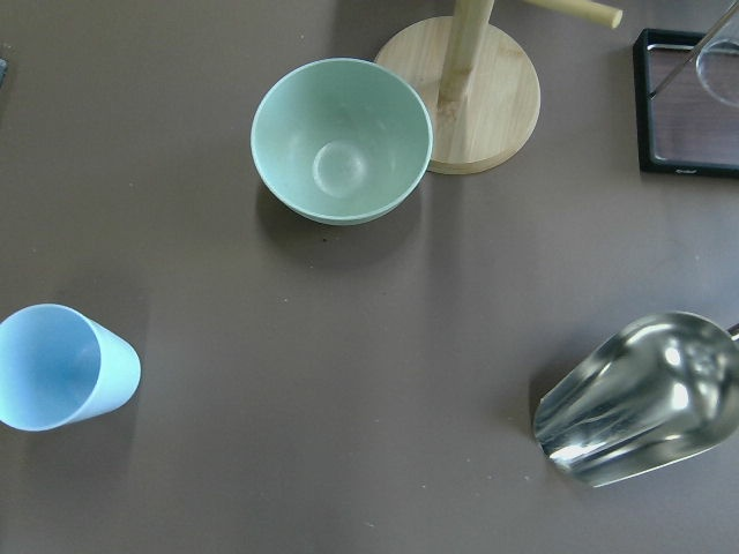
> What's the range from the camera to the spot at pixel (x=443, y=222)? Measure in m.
0.441 m.
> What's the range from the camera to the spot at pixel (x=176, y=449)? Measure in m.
0.393 m.
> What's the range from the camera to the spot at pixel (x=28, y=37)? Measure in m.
0.482 m.
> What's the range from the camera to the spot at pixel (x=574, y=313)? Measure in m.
0.422 m.
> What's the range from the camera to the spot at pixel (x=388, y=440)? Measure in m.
0.396 m.
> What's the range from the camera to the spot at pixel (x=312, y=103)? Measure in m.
0.433 m.
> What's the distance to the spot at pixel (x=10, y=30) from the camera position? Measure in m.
0.484 m.
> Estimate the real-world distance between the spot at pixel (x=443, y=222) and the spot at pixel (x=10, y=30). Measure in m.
0.431 m.
